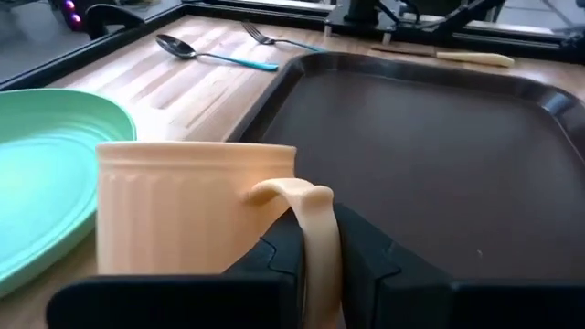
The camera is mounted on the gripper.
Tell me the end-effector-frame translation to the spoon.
left by 19.4cm, then up by 7.6cm, then forward by 39.1cm

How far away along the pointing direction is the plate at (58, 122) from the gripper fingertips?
20.6cm

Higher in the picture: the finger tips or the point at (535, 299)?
the finger tips

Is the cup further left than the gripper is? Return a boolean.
true

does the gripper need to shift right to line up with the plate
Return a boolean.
false

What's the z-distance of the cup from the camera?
9.5cm

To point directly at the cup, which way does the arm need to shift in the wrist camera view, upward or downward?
up

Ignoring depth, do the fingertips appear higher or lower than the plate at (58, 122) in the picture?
lower

